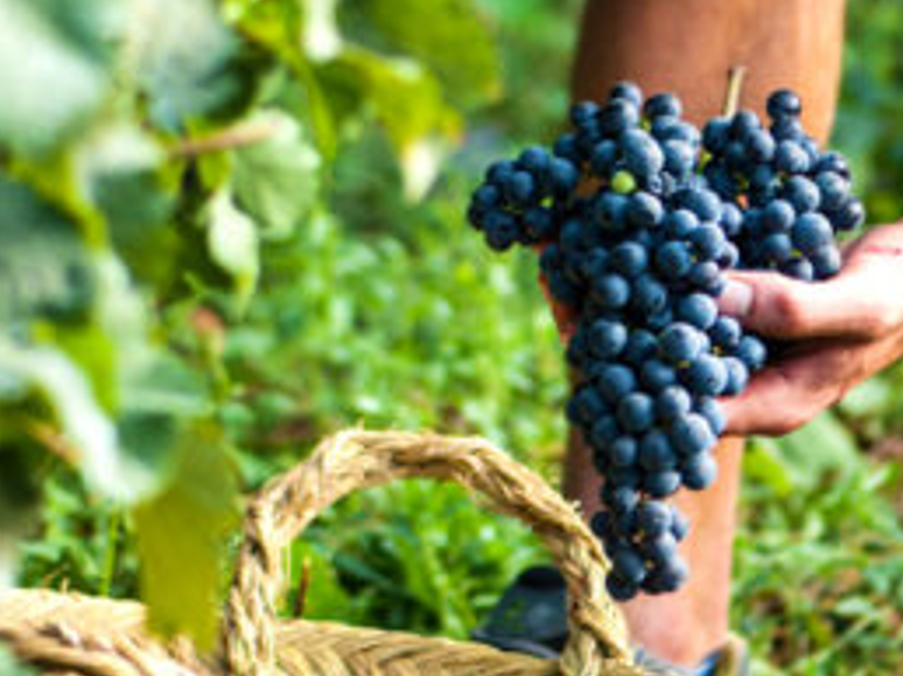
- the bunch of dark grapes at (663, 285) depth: 1.70 m
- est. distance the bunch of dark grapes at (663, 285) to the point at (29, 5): 0.52 m
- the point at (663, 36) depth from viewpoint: 2.16 m
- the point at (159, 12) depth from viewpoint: 1.34 m
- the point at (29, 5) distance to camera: 1.26 m
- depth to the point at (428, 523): 2.25 m
